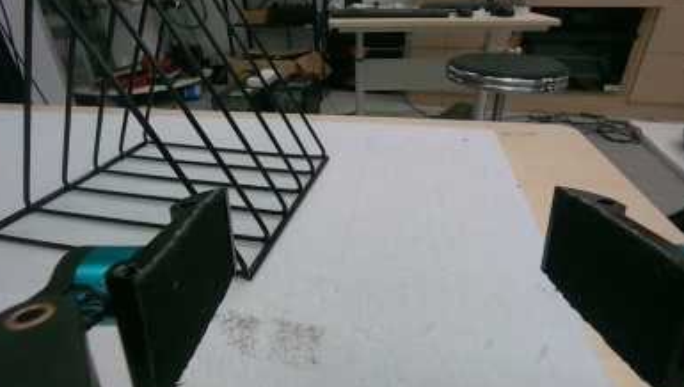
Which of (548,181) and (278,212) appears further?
(548,181)

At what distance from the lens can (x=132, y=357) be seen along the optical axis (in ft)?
0.21

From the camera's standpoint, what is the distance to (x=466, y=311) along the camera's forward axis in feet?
0.62

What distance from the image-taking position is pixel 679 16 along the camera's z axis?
197.3cm

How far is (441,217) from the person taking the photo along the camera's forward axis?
26.3 centimetres

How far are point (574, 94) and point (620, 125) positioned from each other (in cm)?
31.5

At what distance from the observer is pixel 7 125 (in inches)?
17.79

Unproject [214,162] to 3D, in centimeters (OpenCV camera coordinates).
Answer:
(-11.5, -2.8, 34.9)

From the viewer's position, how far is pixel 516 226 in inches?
9.88

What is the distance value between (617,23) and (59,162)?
2659 mm

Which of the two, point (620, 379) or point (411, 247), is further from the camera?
point (411, 247)

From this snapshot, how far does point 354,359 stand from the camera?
16.9 cm

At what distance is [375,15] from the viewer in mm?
1392

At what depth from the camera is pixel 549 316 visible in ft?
0.61

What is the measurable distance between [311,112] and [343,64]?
1089 millimetres

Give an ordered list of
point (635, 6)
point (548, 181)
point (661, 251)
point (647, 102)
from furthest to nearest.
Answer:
point (647, 102), point (635, 6), point (548, 181), point (661, 251)

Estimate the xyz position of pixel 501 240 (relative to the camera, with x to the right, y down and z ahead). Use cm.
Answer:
(10.0, 2.9, 23.9)

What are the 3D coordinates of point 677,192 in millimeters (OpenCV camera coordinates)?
(1357, -4, 1525)

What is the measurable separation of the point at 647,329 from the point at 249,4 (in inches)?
141.35

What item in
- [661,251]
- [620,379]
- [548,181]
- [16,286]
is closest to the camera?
[661,251]

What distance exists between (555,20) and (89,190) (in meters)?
1.48

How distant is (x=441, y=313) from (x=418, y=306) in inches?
0.46

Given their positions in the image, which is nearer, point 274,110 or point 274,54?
point 274,110
